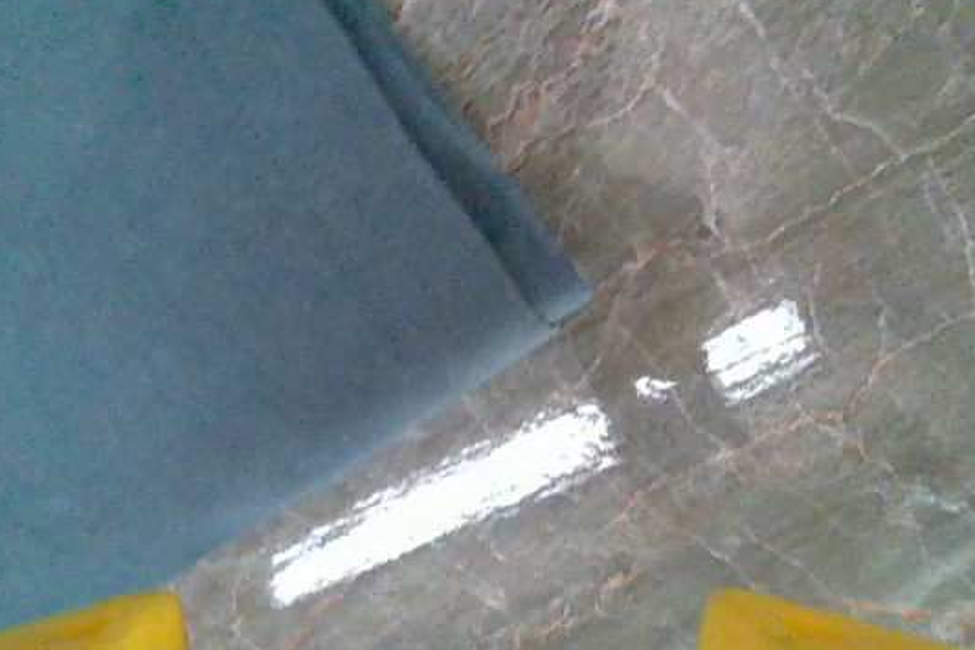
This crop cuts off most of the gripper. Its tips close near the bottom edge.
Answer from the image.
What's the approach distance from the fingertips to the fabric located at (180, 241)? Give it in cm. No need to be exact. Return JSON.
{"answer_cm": 5}

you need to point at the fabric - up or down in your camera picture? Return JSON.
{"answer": "up"}

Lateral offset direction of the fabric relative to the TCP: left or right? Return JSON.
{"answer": "left"}

